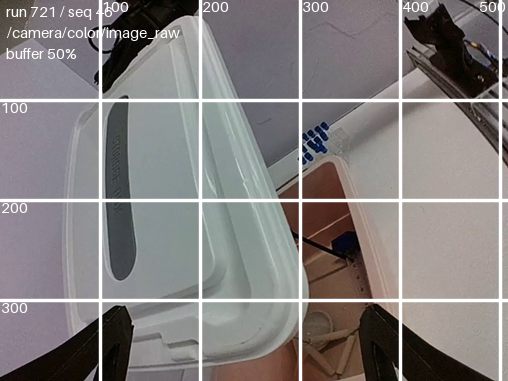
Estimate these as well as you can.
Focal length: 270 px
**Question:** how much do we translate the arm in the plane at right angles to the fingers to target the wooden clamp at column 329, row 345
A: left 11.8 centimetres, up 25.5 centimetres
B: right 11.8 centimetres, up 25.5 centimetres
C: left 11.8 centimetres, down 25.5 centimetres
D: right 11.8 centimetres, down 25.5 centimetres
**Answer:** D

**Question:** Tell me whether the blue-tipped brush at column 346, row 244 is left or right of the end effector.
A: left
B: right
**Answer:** B

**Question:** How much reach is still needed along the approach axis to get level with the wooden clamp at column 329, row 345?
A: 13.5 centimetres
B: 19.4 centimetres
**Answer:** A

